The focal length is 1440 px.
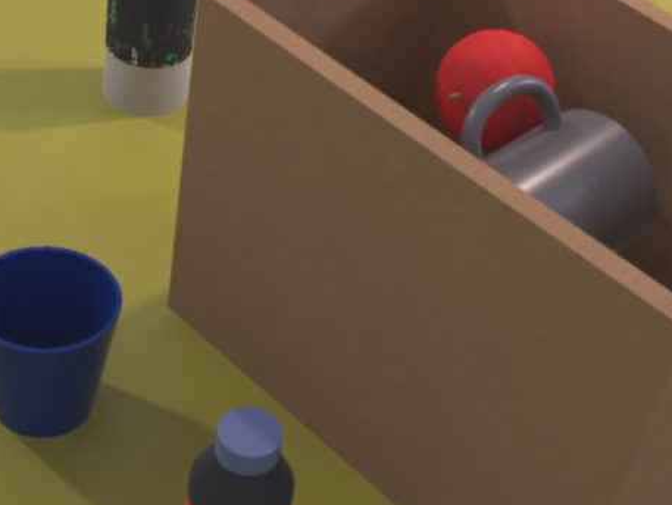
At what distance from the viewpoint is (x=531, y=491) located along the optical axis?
2.269 ft

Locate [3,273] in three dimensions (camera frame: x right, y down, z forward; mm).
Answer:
(-177, 11, 766)

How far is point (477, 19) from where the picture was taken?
85.3 cm

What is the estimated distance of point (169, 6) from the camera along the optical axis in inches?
37.37

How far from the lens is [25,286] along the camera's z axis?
0.78 metres

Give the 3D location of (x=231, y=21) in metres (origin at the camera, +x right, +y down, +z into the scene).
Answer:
(-0.052, -0.114, 0.713)

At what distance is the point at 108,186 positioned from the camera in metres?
0.94

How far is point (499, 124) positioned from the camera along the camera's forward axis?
2.531ft

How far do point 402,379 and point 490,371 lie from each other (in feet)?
0.21

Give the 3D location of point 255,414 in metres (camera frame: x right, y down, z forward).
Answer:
(-0.037, 0.074, 0.662)

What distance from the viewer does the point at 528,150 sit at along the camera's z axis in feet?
2.41

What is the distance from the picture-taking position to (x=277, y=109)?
71.5 centimetres

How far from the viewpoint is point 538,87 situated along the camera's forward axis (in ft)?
2.42
